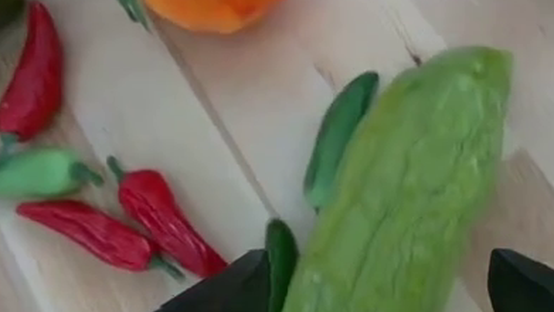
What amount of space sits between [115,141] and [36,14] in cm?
5.8

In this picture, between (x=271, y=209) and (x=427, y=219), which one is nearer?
(x=427, y=219)

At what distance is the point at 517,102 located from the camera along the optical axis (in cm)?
16.1

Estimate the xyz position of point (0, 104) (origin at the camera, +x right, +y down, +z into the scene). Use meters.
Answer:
(-0.100, -0.018, 0.183)

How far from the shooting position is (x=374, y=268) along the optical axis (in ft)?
0.376

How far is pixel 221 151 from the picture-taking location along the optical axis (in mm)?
176

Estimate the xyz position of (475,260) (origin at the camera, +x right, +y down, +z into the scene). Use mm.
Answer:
(69, 36, 150)

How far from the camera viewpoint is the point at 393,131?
0.413ft

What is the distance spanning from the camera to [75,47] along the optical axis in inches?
7.81

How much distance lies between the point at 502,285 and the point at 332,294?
43 millimetres

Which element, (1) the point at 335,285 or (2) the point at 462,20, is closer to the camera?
(1) the point at 335,285

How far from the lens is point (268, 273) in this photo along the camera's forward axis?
0.103m

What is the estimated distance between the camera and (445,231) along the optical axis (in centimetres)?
11.5

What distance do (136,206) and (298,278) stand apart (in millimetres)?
69

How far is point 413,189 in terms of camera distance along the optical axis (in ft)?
0.387

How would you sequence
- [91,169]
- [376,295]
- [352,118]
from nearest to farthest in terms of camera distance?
[376,295]
[352,118]
[91,169]

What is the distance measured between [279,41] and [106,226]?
9.3 centimetres

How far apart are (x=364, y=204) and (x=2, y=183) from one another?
13.3 centimetres

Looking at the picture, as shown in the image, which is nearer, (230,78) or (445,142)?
(445,142)

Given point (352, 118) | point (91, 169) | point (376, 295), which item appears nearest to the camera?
point (376, 295)

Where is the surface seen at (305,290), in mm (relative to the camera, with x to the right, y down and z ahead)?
(8, 36, 123)

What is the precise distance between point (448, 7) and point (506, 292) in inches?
4.85

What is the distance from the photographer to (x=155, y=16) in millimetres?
196
